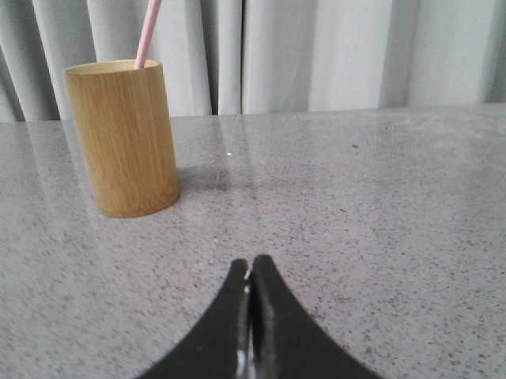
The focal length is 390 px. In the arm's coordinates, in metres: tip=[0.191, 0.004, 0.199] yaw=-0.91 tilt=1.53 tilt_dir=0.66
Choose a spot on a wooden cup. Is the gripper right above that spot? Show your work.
Wooden cup: pixel (118, 100)
Going straight down, the gripper lands: below the picture
Offset right in the picture ≈ -0.105 m
Offset up in the picture ≈ 0.213 m
Picture right, in the arm's axes = (cos(yaw), sin(yaw)) = (cos(-0.91), sin(-0.91)) = (0.614, -0.790)
Picture up, in the arm's axes = (-sin(yaw), cos(yaw)) = (0.790, 0.614)
Move = offset right * picture right + offset up * picture up = -0.105 * (0.614, -0.790) + 0.213 * (0.790, 0.614) = (0.104, 0.214) m
New position = tip + move = (0.191, 0.004) + (0.104, 0.214) = (0.295, 0.218) m
Length of the move = sqrt(0.104^2 + 0.214^2) = 0.238 m
Lined up (within 0.02 m)? 0.238 >= 0.02, so no
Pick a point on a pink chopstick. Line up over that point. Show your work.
Pink chopstick: pixel (146, 39)
Going straight down, the gripper lands: below the picture
Offset right in the picture ≈ -0.077 m
Offset up in the picture ≈ 0.226 m
Picture right, in the arm's axes = (cos(yaw), sin(yaw)) = (cos(-0.91), sin(-0.91)) = (0.614, -0.790)
Picture up, in the arm's axes = (-sin(yaw), cos(yaw)) = (0.790, 0.614)
Move = offset right * picture right + offset up * picture up = -0.077 * (0.614, -0.790) + 0.226 * (0.790, 0.614) = (0.131, 0.200) m
New position = tip + move = (0.191, 0.004) + (0.131, 0.200) = (0.322, 0.204) m
Length of the move = sqrt(0.131^2 + 0.200^2) = 0.239 m
Lined up already (within 0.02 m)? 0.239 >= 0.02, so no
